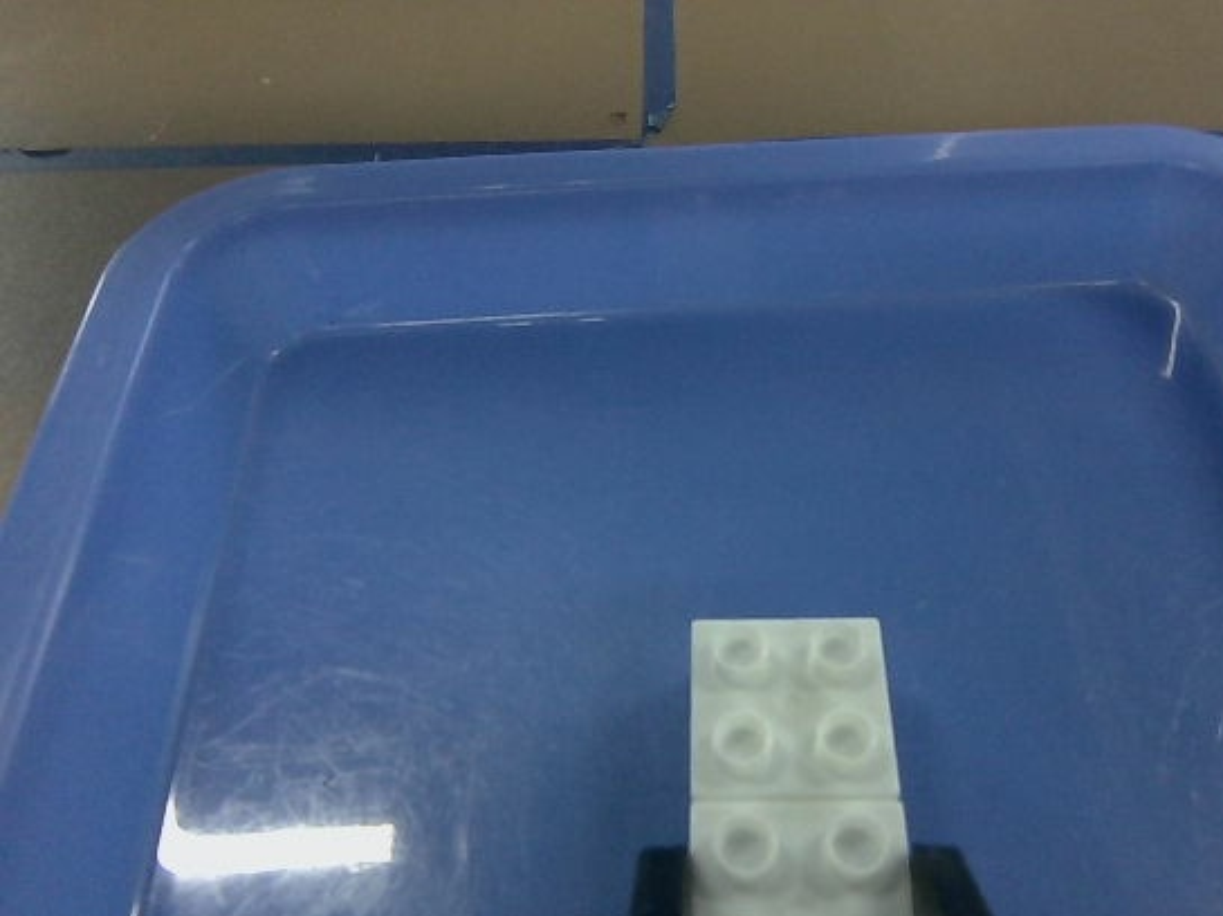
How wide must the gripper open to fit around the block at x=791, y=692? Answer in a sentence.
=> From the image, the width of the block at x=791, y=692 is estimated at 3.1 cm.
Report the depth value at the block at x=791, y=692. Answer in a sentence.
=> The depth of the block at x=791, y=692 is 16.5 cm.
